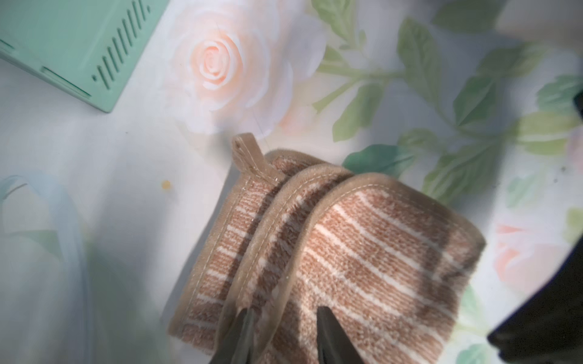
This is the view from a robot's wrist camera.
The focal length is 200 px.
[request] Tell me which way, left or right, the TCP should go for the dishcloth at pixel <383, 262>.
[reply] For the dishcloth at pixel <383, 262>, it's right.
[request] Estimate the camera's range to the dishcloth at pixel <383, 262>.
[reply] It's about 115 millimeters away.
